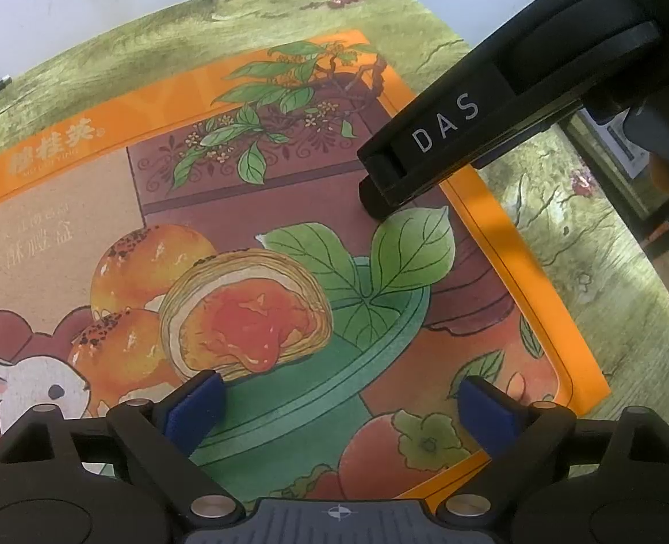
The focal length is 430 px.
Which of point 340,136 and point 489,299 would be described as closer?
point 489,299

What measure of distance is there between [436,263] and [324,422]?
83 millimetres

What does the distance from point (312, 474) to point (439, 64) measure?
0.322 m

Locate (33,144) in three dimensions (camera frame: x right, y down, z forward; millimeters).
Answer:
(-176, -76, 200)

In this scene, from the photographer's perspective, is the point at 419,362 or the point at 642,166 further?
the point at 642,166

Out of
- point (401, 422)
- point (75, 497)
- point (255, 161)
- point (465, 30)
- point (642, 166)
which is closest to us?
point (75, 497)

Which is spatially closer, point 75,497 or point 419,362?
point 75,497

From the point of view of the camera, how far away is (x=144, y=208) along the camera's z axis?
18.7 cm

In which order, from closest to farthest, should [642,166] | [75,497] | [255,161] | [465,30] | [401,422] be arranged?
[75,497], [401,422], [255,161], [465,30], [642,166]

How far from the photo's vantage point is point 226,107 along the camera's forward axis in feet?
0.706

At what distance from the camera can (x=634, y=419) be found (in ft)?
0.250

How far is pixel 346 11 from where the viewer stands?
34.6 centimetres

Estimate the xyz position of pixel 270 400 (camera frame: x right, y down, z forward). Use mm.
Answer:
(-25, 49, 160)

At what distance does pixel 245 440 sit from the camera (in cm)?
15.3

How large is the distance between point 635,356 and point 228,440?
26.2cm

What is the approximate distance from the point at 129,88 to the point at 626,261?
1.330 feet

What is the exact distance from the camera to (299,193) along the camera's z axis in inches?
7.73

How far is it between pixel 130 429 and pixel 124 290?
4.05 inches

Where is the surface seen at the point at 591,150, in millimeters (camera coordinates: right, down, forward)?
(517, -248, 736)

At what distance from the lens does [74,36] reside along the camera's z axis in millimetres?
291

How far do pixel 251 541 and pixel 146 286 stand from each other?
139 millimetres

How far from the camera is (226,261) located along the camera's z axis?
0.594ft

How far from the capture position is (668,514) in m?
0.047
